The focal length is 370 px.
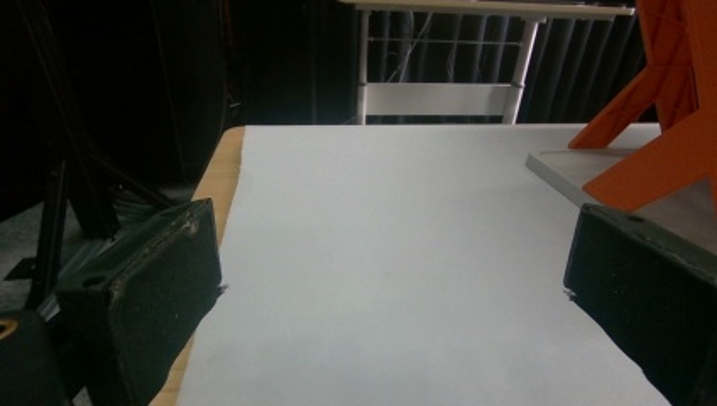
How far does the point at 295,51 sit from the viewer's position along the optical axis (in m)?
1.083

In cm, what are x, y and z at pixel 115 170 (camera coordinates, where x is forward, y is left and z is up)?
(84.0, 56.0, 7.7)

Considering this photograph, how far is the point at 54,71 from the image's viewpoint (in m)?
0.723

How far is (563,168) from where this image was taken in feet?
1.016

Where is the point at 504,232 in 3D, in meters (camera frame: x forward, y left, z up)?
(0.242, -0.096, -0.019)

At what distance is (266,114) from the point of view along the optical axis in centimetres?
114.5

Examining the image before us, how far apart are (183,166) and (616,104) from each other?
1105 millimetres

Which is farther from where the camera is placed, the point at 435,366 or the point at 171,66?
the point at 171,66

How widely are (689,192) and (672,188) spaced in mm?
108

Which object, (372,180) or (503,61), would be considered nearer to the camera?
(372,180)

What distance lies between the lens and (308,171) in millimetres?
316

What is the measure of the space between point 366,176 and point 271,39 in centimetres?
91.5

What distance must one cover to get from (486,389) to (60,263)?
0.958 m

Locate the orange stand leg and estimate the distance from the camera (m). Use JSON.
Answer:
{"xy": [668, 109], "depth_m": 0.276}

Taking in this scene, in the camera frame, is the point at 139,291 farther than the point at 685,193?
No

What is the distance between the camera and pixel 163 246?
0.228 feet

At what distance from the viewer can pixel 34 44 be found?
0.682 meters

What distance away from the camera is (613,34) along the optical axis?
3.929 feet
